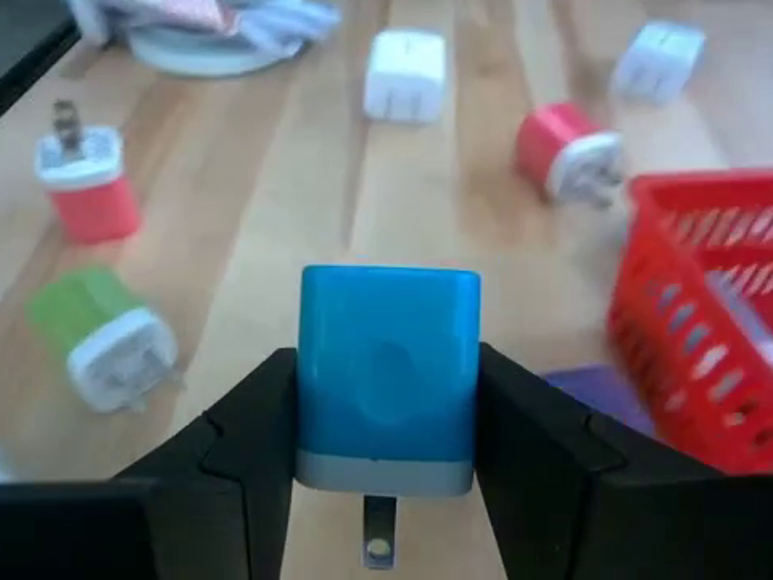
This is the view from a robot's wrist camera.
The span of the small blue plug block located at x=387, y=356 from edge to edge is 3 centimetres.
